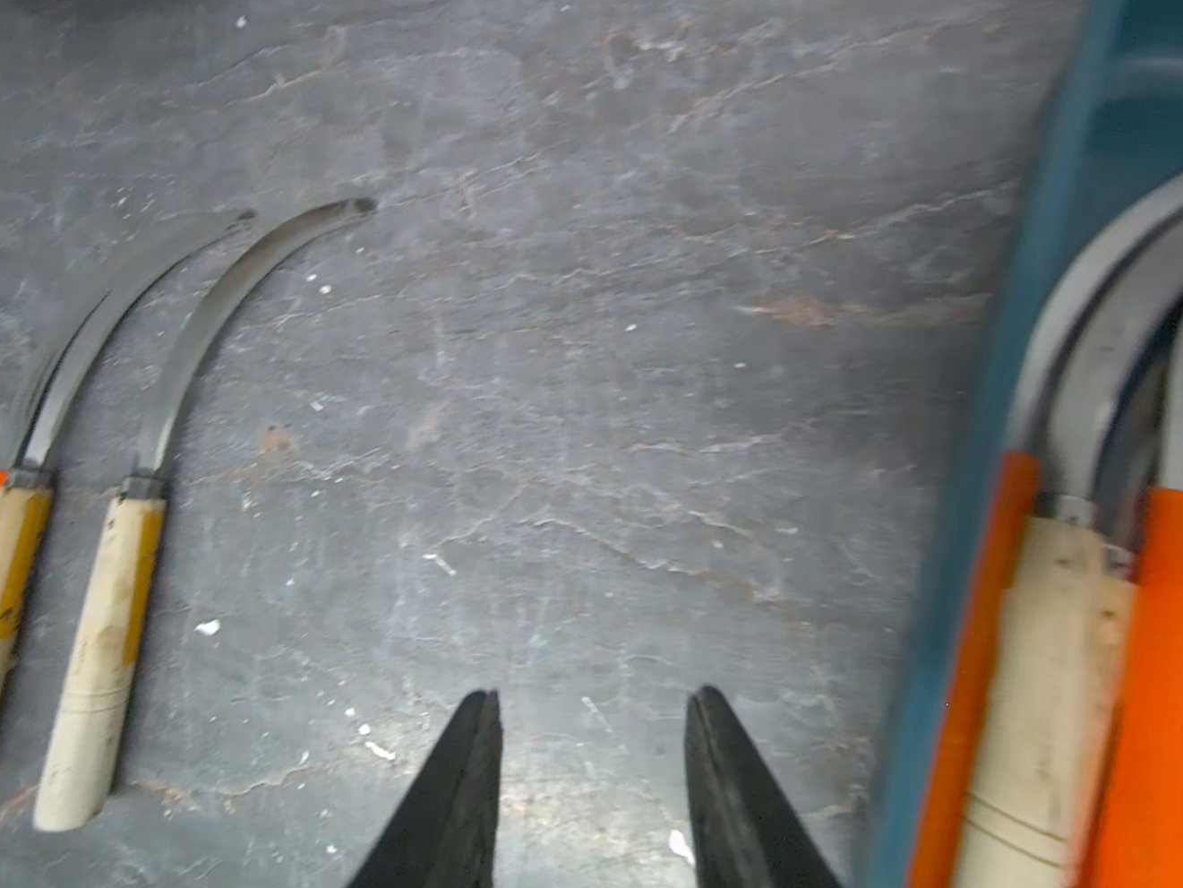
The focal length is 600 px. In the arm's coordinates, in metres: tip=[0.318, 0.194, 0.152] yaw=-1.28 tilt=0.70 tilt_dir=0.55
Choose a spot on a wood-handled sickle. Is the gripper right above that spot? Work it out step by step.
Wood-handled sickle: at (74, 786)
Spot straight below the gripper: (676, 605)
Offset right in the picture ≈ -0.251 m
Offset up in the picture ≈ -0.073 m
Picture right, in the arm's axes = (cos(yaw), sin(yaw)) = (cos(-1.28), sin(-1.28)) = (0.287, -0.958)
Picture up, in the arm's axes = (-sin(yaw), cos(yaw)) = (0.958, 0.287)
Move = offset right · picture right + offset up · picture up = -0.251 · (0.287, -0.958) + (-0.073) · (0.958, 0.287) = (-0.142, 0.220) m
Target = tip + move = (0.318, 0.194) + (-0.142, 0.220) = (0.176, 0.414) m
Length of the move = √((-0.142)² + 0.220²) = 0.262 m
Lined up (within 0.02 m)? 0.262 ≥ 0.02, so no
